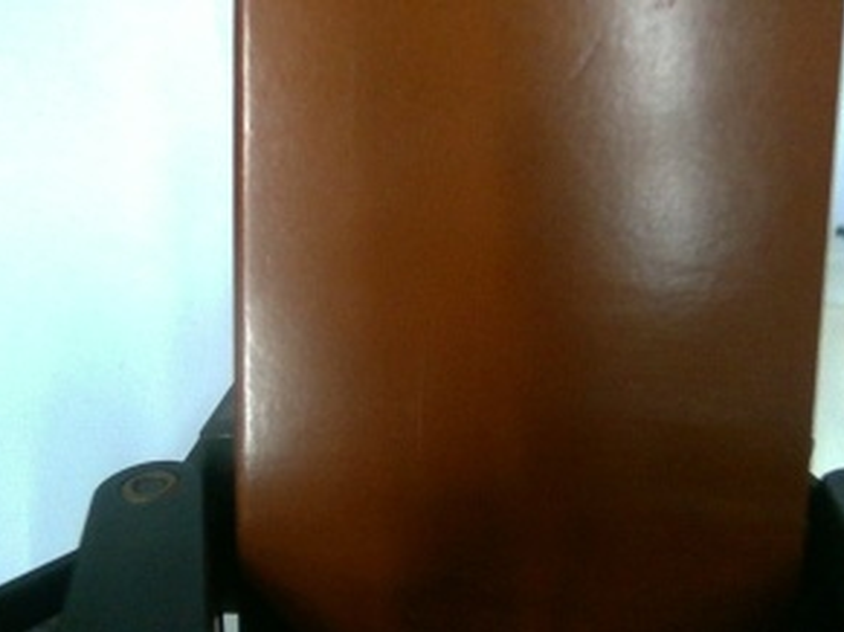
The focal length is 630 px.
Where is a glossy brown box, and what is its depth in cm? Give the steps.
Pixel: (532, 166)
Endpoints: (239, 346), (813, 346)
Apparent span = 813 - 239 = 574 px
Real span ≈ 6.1 cm
Distance from the camera = focal length × real span / apparent span = 630 × 6.1 / 574 = 6.7 cm
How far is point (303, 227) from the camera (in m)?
0.067
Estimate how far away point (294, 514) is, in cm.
7.0
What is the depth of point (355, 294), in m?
0.067
